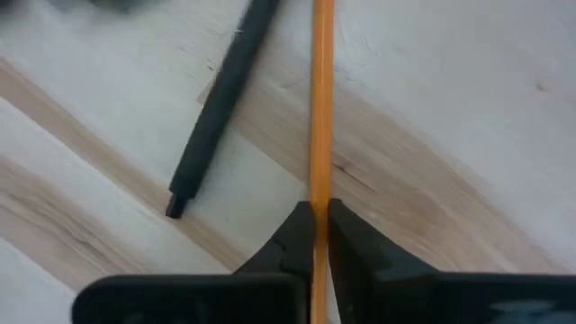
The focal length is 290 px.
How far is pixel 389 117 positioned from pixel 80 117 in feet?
0.293

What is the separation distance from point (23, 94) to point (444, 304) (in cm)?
11.0

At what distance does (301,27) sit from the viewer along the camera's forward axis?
84 millimetres

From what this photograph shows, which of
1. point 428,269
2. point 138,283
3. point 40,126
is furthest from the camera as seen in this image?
point 40,126

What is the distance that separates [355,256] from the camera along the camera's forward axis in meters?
0.067

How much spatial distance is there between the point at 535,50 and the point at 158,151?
0.117 metres

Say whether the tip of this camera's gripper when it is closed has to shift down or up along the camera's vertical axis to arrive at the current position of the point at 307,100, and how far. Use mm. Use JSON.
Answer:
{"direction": "up", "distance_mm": 37}

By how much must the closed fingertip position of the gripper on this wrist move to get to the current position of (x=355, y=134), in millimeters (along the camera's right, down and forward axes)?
(9, -27, -22)

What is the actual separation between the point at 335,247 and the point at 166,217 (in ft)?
0.164

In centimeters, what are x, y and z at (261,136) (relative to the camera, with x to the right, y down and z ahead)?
(-0.8, -0.8, 8.6)

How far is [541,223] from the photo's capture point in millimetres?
94

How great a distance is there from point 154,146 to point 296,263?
0.053 metres

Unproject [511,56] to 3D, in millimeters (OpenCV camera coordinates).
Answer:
(68, -33, 88)

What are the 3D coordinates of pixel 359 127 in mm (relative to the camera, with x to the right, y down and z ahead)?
(21, -11, 87)

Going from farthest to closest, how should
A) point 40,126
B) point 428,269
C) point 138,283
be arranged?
1. point 40,126
2. point 428,269
3. point 138,283

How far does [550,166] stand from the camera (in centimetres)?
9.3

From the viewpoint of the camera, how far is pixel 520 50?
3.48 inches

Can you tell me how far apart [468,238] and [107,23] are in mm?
125

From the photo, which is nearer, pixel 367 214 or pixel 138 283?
pixel 138 283

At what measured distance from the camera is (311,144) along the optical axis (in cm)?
8.7

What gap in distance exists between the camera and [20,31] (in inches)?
3.11

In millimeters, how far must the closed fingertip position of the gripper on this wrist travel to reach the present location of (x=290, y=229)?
31

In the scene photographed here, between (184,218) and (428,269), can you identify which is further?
(184,218)

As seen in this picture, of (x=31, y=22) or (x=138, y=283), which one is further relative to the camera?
(x=31, y=22)

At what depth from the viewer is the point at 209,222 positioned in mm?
87

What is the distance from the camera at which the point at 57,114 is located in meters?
0.082

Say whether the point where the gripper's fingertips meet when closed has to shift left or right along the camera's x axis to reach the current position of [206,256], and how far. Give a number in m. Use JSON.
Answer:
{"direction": "left", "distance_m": 0.036}
